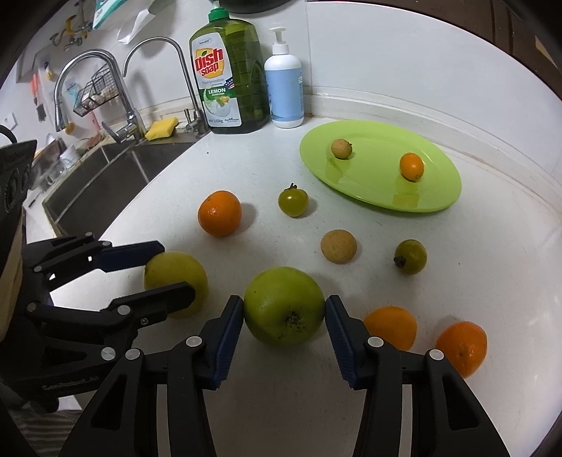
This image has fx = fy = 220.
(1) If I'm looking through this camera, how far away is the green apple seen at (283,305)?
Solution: 0.107 m
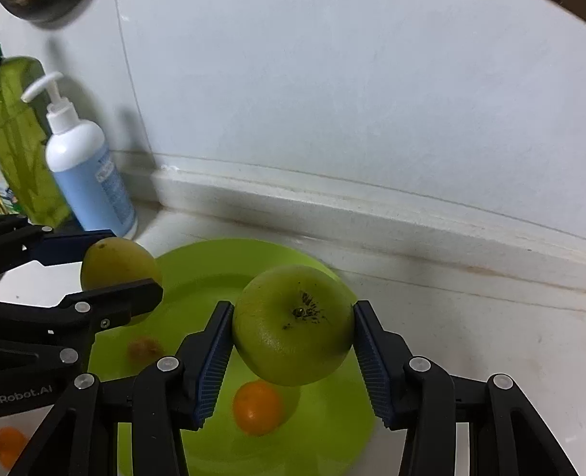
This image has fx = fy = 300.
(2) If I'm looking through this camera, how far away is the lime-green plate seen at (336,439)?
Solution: 0.151 m
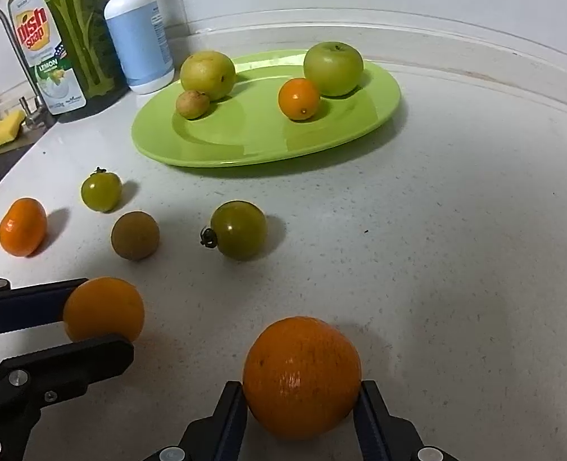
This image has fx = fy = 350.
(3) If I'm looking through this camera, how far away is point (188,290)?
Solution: 0.166 m
